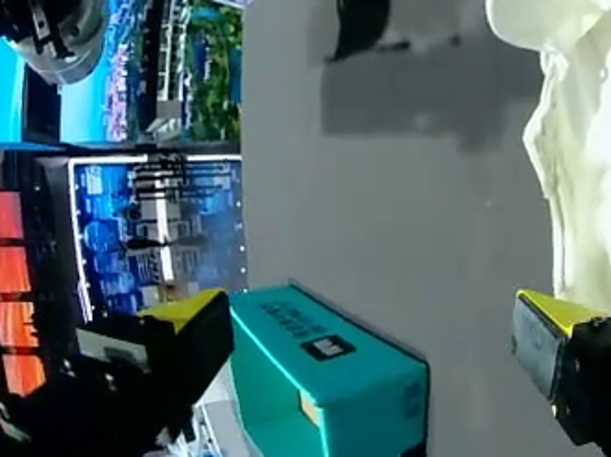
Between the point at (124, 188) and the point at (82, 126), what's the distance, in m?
3.61
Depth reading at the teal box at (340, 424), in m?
0.37
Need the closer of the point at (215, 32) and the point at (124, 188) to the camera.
point at (215, 32)
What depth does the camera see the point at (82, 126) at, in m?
2.05
